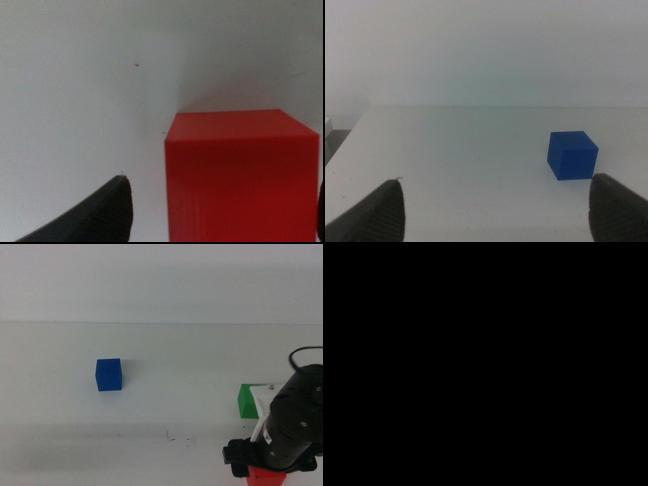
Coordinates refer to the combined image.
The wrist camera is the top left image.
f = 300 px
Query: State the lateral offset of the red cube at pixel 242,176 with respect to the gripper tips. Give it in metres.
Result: Right: 0.005 metres
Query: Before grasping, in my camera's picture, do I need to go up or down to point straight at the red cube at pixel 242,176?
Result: Up
